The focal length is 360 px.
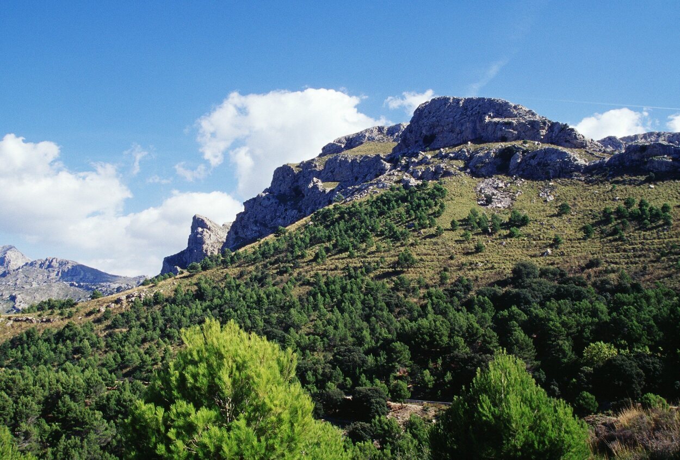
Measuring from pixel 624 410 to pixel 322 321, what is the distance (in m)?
49.3

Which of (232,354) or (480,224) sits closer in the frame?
(232,354)

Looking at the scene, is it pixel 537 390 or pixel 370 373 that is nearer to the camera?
pixel 537 390

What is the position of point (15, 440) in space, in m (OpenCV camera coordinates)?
(-28.46, 18.44, 31.98)

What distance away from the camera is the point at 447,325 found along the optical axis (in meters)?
47.9

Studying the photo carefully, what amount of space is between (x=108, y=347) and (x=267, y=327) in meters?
30.3

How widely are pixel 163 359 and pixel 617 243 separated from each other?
251 feet

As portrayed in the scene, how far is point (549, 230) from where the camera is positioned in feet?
240

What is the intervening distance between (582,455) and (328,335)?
1846 inches

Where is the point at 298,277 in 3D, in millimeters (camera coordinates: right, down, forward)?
(-8967, 10139, 78562)

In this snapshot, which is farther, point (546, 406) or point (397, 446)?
point (397, 446)

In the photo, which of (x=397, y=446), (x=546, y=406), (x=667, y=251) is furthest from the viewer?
(x=667, y=251)

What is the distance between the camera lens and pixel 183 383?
34.8ft

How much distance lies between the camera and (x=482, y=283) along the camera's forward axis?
209ft

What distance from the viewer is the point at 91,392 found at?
46.9m

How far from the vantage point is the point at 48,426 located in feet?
130

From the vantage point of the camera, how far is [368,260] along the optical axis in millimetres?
79188

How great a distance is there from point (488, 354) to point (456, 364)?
4.05 metres

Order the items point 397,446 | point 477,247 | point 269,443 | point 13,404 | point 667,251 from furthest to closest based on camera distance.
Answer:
1. point 477,247
2. point 667,251
3. point 13,404
4. point 397,446
5. point 269,443

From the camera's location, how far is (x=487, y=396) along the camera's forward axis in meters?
12.8

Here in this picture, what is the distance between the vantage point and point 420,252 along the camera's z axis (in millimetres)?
76500

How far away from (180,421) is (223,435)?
4.03 ft

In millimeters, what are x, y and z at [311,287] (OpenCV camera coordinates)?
(-5816, 11798, 74250)
